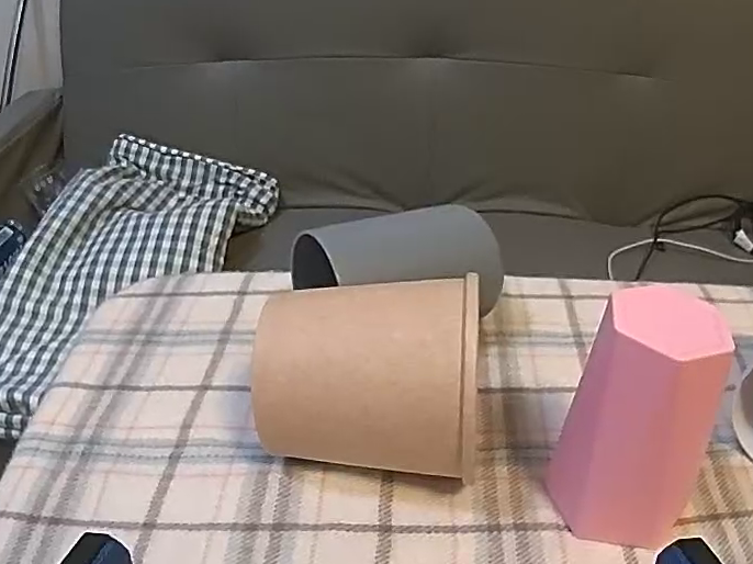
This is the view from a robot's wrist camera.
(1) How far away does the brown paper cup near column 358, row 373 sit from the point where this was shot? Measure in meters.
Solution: 0.26 meters or so.
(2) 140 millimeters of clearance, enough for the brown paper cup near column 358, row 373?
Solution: Yes
